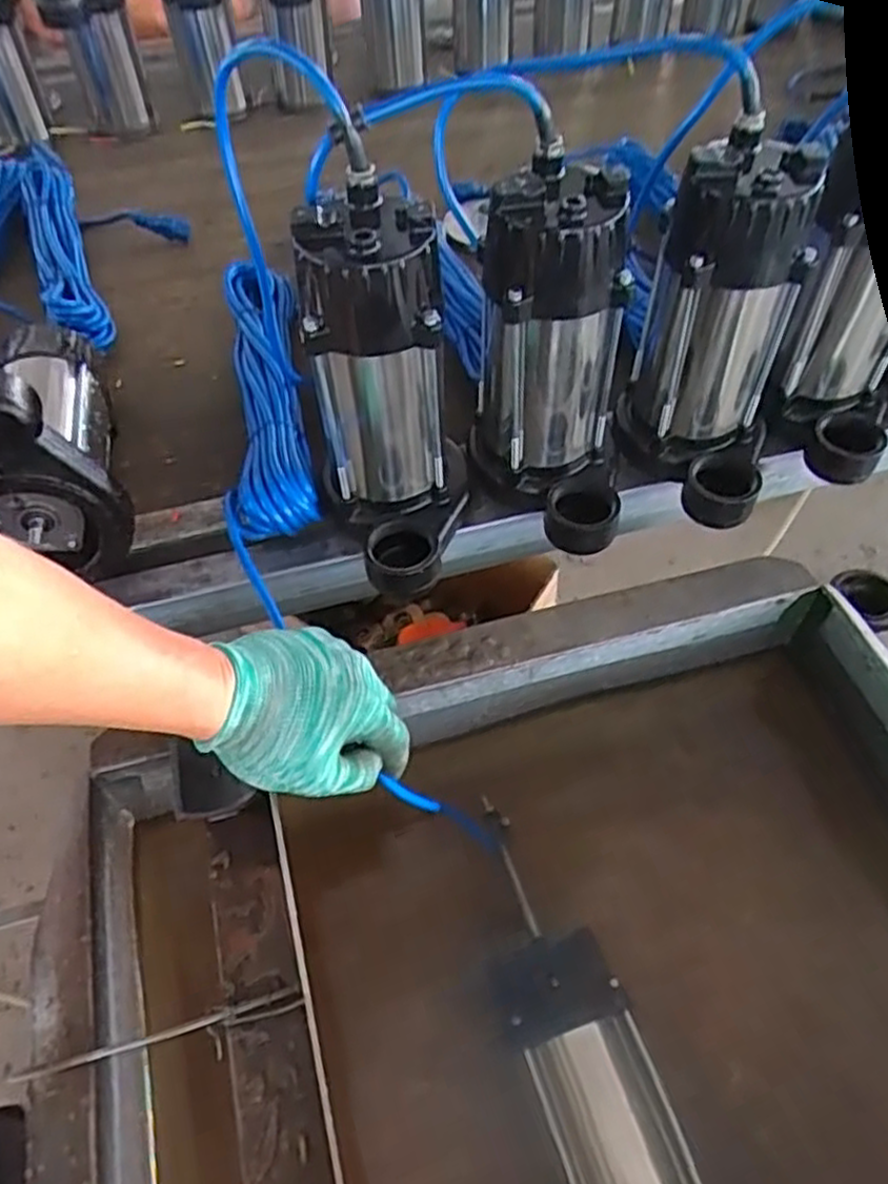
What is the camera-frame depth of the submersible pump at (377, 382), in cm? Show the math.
Edge pixels: (351, 169), (403, 595)
True size parallel to the image plane: about 29.7 cm
Apparent size = sqrt((403 - 351)^2 + (595 - 169)^2) = 429 px
Focal length: about 770 px
Distance from the camera = focal length * true size / apparent size = 770 * 29.7 / 429 = 53.3 cm
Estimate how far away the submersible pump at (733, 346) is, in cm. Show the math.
Edge pixels: (784, 141), (694, 522)
True size parallel to the image plane: about 28.7 cm
Apparent size = sqrt((784 - 694)^2 + (522 - 141)^2) = 391 px
Distance from the camera = focal length * true size / apparent size = 770 * 28.7 / 391 = 56.5 cm
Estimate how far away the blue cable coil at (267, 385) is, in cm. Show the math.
Edge pixels: (244, 261), (279, 537)
True size parallel to the image plane: about 24.8 cm
Apparent size = sqrt((279 - 244)^2 + (537 - 261)^2) = 278 px
Distance from the camera = focal length * true size / apparent size = 770 * 24.8 / 278 = 68.7 cm
